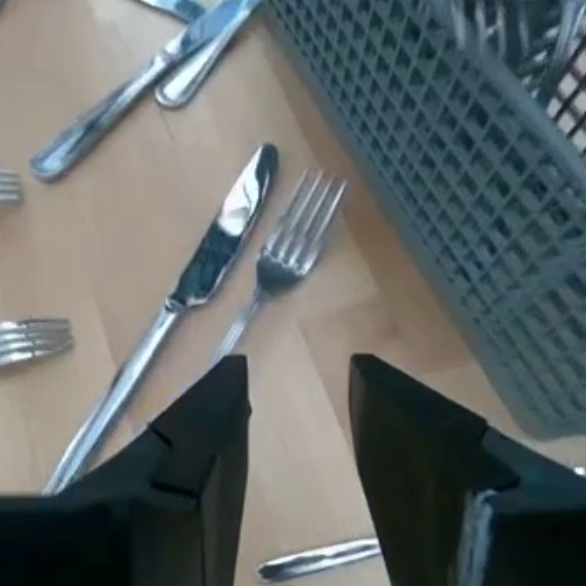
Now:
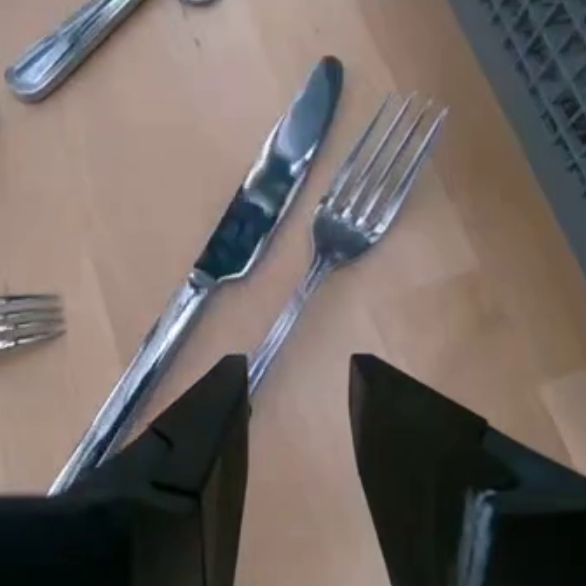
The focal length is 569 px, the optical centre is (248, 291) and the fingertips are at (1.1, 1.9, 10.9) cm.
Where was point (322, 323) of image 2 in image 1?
[263, 338]
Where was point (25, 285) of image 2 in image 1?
[43, 314]
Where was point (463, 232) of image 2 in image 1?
[367, 268]
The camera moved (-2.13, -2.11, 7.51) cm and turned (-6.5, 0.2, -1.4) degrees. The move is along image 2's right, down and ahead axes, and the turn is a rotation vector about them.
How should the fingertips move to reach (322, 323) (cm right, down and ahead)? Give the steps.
In image 1: (263, 338)
Lens distortion: small
Without the rotation = (263, 338) rotated by (6.5, -0.2, 1.4) degrees = (261, 274)
Parallax in x = 261 - 322 = -61 px
Pixels from centre = 261 - 248 = 13 px
Depth = (focal length * move right - pixels from centre * move ahead) / parallax = (569 * (-2.13) - 13 * 7.51) / (-61) = (-1211.97 - 97.63) / (-61) = -1309.6 / (-61) = 21.5 cm
Right of the camera = (x - centre x) * depth / focal length = (322 - 248) * 21.5 / 569 = 2.8 cm
Down from the camera = (y - centre y) * depth / focal length = (323 - 291) * 21.5 / 569 = 1.2 cm
Offset = (right, down, depth) - fingertips = (2.8, 1.2, 21.5) - (1.1, 1.9, 10.9) = (1.7, -0.7, 10.6) cm
Between the fingers? no
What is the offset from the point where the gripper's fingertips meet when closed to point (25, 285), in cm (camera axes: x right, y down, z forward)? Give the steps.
In image 1: (43, 314)
Lens distortion: small
Without the rotation = (43, 314) rotated by (6.5, -0.2, 1.4) degrees = (41, 244)
Parallax in y = 244 - 285 = -41 px
Pixels from centre = 244 - 291 = -47 px
Depth = (focal length * move down - pixels from centre * move ahead) / parallax = (569 * (-2.11) - (-47) * 7.51) / (-41) = (-1200.59 - (-352.97)) / (-41) = -847.62 / (-41) = 20.7 cm
Right of the camera = (x - centre x) * depth / focal length = (25 - 248) * 20.7 / 569 = -8.1 cm
Down from the camera = (y - centre y) * depth / focal length = (285 - 291) * 20.7 / 569 = -0.2 cm
Offset = (right, down, depth) - fingertips = (-8.1, -0.2, 20.7) - (1.1, 1.9, 10.9) = (-9.2, -2.1, 9.8) cm
Between the fingers? no
